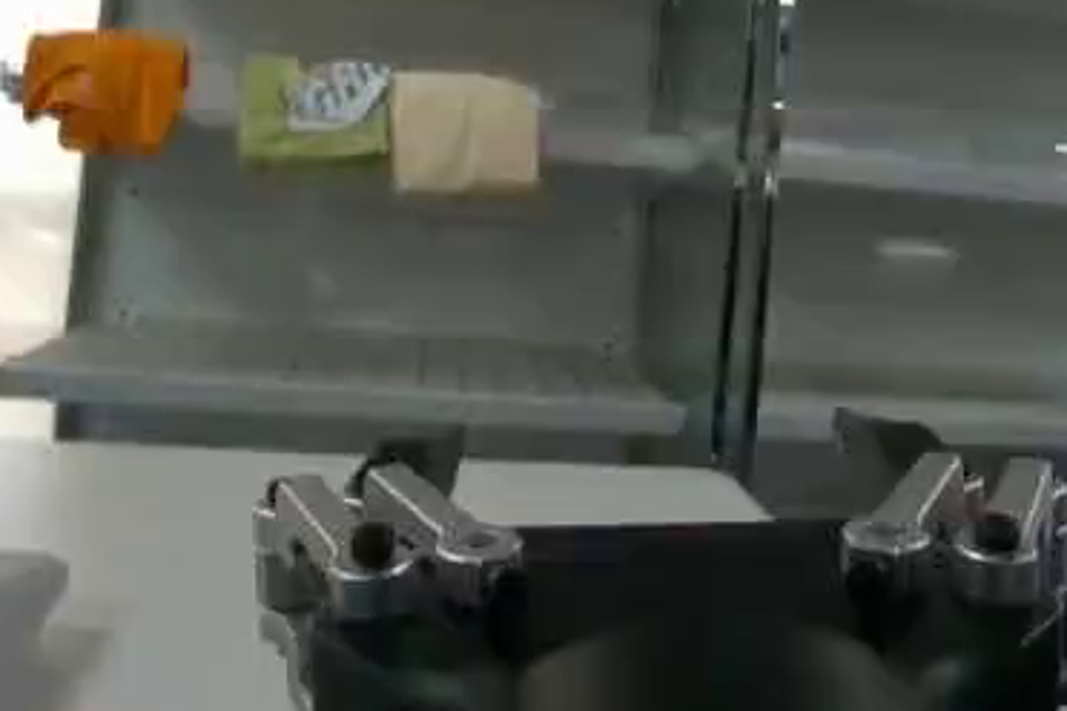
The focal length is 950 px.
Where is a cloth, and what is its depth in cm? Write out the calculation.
Pixel: (107, 78)
Edges: (24, 93), (185, 93)
Span in pixels = 185 - 24 = 161 px
True span ≈ 18.6 cm
Depth = focal length · true span / span in pixels = 950 · 18.6 / 161 = 109.8 cm
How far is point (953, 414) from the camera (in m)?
1.443
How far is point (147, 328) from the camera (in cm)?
145.2
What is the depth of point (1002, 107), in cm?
163.5
